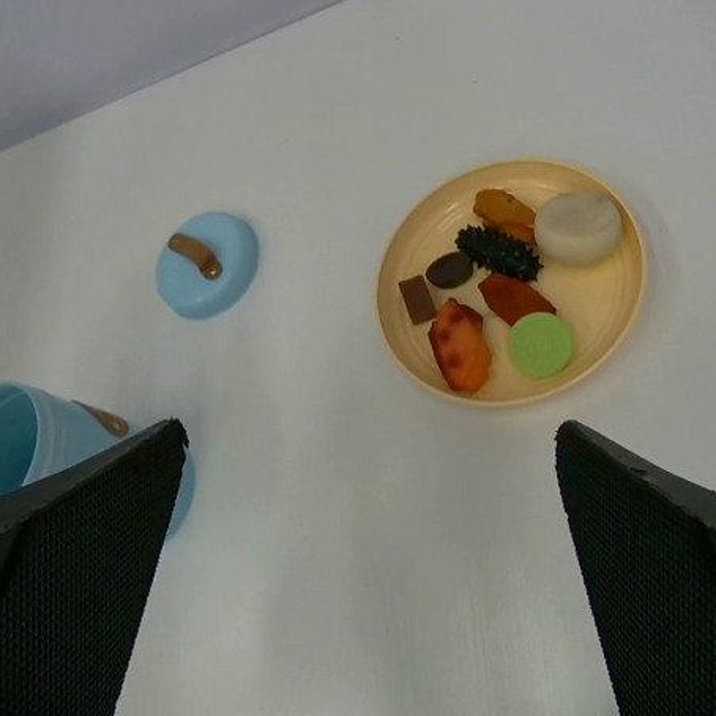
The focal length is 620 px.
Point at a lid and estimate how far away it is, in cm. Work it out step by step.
Location: (207, 265)
Opposite edges: (169, 303), (246, 226)
Apparent span = √((246 − 169)² + (303 − 226)²) = 109 px
True span ≈ 10.3 cm
Distance = focal length × true span ÷ apparent span = 620 × 10.3 ÷ 109 = 58.6 cm
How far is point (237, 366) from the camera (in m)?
0.551
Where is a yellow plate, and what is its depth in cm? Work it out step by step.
Location: (598, 297)
Opposite edges: (379, 283), (644, 283)
Apparent span = 644 − 379 = 265 px
True span ≈ 19.7 cm
Distance = focal length × true span ÷ apparent span = 620 × 19.7 ÷ 265 = 46.1 cm
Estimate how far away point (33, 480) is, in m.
0.386
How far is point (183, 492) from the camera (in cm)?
51.3
